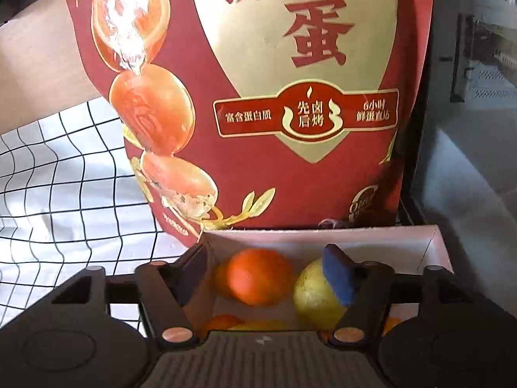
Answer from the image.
With 12 o'clock as straight ahead, which is closer to the direction of the grid cloth at (45, 183) for a viewer in front of the camera looking back at it: 9 o'clock or 3 o'clock?
3 o'clock
Suppose the image is cut down the middle and the two halves trade places. Would the part of the grid cloth at (45, 183) then sit in the left-hand half?
No
